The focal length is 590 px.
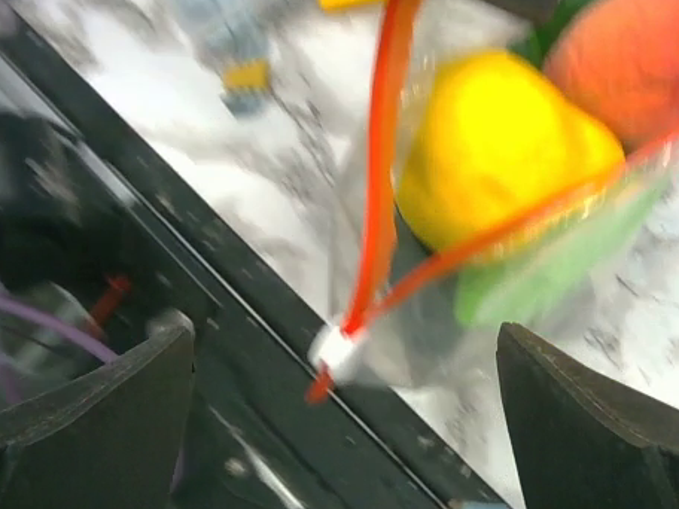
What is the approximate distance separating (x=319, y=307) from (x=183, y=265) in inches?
4.18

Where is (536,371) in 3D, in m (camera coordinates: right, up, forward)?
(0.039, -0.023, 0.114)

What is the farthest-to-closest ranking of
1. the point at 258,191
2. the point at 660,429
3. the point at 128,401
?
1. the point at 258,191
2. the point at 128,401
3. the point at 660,429

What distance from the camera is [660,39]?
0.203m

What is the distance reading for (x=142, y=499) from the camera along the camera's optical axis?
0.116 m

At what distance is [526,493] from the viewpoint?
12.2cm

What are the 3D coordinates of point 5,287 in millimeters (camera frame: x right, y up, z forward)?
(-191, -19, 340)

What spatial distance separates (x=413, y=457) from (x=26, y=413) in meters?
0.303

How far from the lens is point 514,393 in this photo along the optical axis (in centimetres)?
13.2

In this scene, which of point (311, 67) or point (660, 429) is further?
point (311, 67)

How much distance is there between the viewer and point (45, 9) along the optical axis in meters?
0.500

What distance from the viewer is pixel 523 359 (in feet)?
0.408

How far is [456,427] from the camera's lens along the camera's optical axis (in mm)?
357

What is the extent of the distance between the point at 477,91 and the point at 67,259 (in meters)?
0.256

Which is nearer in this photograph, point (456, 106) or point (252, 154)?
point (456, 106)

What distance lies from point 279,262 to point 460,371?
14.2cm

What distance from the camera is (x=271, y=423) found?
0.386 m

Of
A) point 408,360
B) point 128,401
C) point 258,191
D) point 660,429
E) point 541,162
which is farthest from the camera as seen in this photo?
point 258,191

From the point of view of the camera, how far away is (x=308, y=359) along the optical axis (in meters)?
0.391

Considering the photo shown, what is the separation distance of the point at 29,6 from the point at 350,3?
0.283 metres

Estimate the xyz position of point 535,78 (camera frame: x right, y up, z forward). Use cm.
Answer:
(7.3, 6.6, 21.5)

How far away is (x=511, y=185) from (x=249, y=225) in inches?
9.71

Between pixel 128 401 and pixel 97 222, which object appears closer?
pixel 128 401
